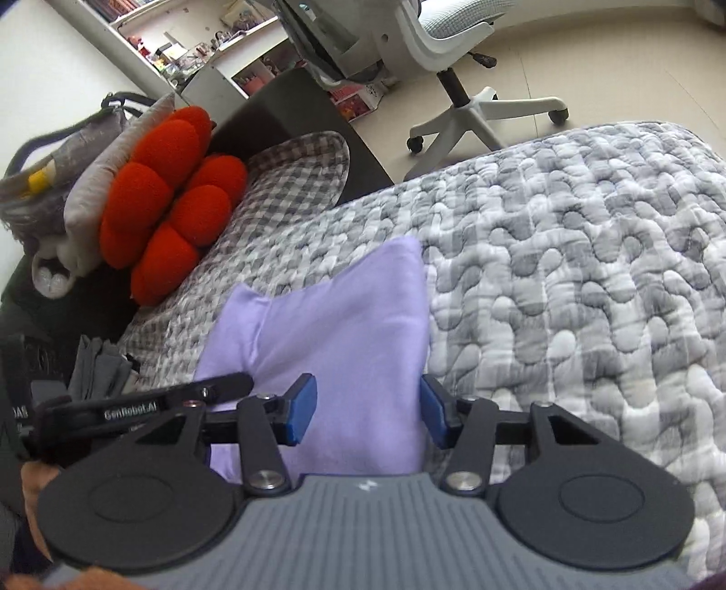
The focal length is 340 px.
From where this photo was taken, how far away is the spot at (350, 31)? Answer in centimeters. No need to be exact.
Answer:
56
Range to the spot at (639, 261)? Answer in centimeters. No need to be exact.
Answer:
13
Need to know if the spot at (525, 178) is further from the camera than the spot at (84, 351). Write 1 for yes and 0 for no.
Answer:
0
